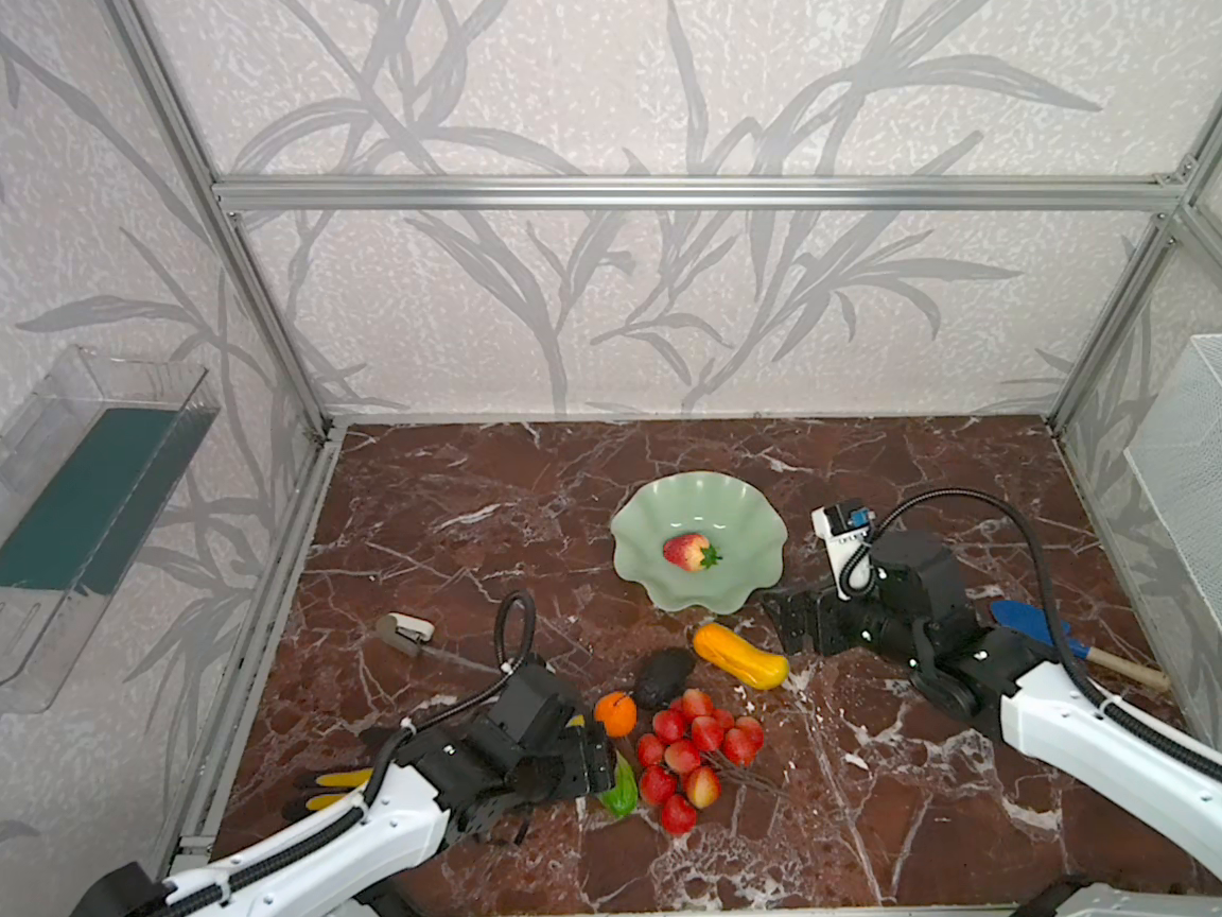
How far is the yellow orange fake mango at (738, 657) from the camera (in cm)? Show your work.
Edge pixels: (693, 636), (784, 678)
Real size ≈ 11.9 cm
Size in pixels = √((784 - 693)² + (678 - 636)²) = 100 px
Focal length ≈ 780 px
Distance = focal length × real size / size in pixels = 780 × 11.9 / 100 = 92.8 cm
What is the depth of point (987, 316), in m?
1.151
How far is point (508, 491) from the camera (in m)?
1.150
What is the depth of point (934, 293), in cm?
111.5
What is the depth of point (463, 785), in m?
0.591
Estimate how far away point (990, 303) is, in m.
1.128
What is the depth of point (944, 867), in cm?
82.4
